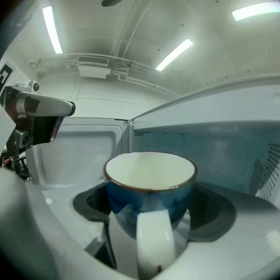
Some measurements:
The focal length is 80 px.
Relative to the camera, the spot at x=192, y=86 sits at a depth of 362 centimeters.
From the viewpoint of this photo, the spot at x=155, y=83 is 320 centimeters away.
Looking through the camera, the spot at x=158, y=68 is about 185 centimeters away.
